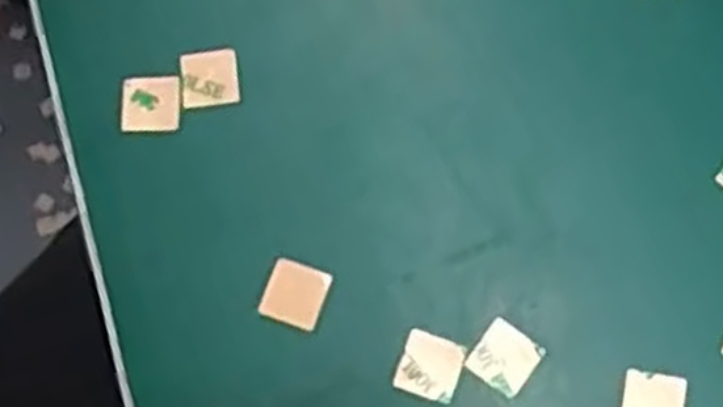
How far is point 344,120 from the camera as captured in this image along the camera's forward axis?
0.955 feet

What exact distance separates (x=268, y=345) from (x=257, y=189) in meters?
0.042

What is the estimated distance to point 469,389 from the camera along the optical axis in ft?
0.887

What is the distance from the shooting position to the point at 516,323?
27.2cm

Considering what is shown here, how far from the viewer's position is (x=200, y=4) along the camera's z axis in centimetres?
29.8

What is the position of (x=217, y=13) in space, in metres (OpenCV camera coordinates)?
(-0.040, -0.053, 0.298)

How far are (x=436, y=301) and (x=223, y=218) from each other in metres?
0.061

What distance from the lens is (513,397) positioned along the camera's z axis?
0.269m

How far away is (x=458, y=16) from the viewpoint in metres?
0.293

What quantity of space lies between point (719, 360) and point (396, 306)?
3.32 inches

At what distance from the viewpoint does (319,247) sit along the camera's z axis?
282 millimetres

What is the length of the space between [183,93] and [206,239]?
0.136 ft

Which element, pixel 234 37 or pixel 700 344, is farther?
pixel 234 37

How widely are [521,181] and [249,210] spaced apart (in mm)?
73

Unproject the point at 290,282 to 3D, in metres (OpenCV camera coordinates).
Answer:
(-0.018, 0.020, 0.279)

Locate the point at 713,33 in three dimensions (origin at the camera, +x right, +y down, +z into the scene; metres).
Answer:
(0.099, -0.048, 0.287)

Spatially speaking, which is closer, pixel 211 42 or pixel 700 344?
pixel 700 344

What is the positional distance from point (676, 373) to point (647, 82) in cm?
7.9

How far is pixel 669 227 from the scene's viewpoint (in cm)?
27.6

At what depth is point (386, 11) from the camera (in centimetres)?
29.7
